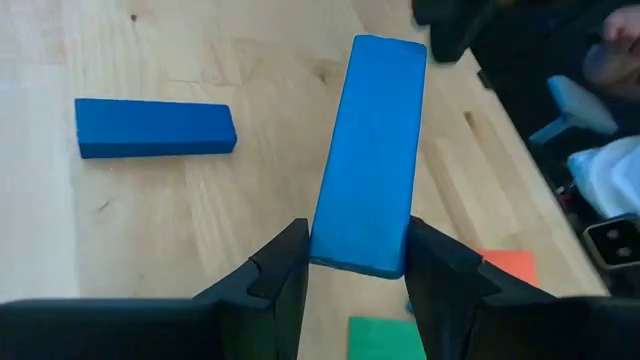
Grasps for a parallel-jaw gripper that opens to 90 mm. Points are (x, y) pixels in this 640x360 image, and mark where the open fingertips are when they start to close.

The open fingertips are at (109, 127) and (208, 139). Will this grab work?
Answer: No

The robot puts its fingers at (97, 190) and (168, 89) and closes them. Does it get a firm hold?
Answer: Yes

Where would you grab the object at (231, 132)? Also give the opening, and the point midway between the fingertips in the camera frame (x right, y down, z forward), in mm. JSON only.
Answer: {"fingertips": [[156, 97], [168, 173]], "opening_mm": 47, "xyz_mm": [-84, -26, 168]}

